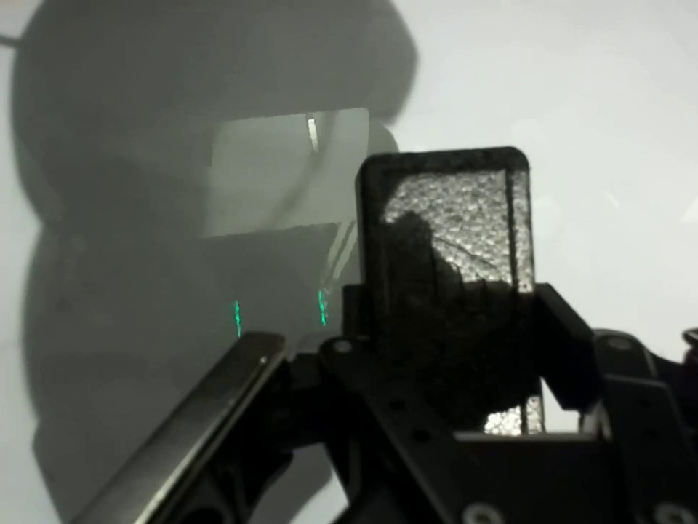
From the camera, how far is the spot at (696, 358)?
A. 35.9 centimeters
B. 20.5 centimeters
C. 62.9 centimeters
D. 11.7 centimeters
D

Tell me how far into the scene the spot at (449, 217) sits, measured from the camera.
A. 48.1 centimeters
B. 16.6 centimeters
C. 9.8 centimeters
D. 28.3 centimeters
B

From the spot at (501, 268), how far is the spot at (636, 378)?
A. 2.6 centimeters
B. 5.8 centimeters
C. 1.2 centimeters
B

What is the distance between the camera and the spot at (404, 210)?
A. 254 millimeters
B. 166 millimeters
B

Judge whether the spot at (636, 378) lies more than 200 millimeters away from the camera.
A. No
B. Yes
A

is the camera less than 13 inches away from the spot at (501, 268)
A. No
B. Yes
B

